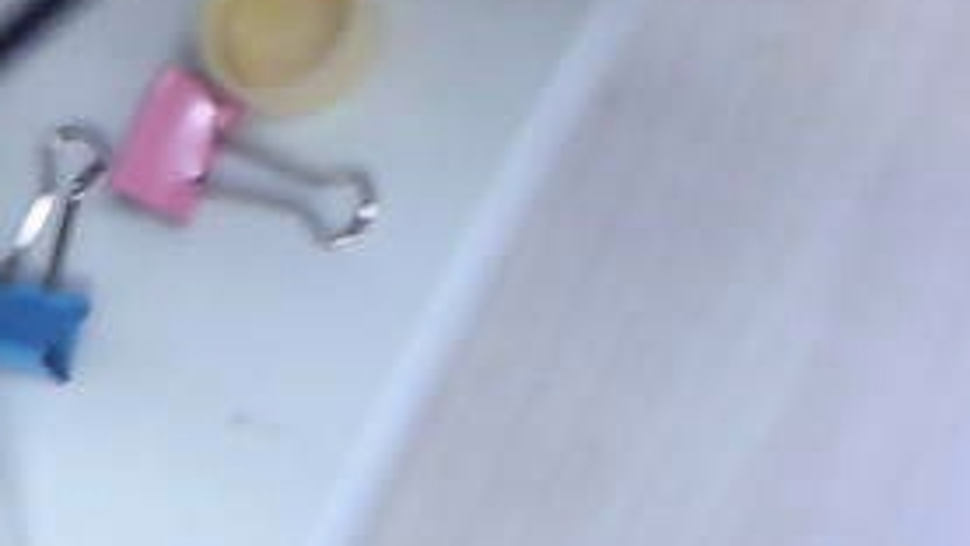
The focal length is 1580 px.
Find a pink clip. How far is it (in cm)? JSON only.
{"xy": [162, 169], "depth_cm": 29.2}
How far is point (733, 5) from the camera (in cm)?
33.7
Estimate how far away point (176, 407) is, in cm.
28.7
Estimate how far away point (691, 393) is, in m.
0.318
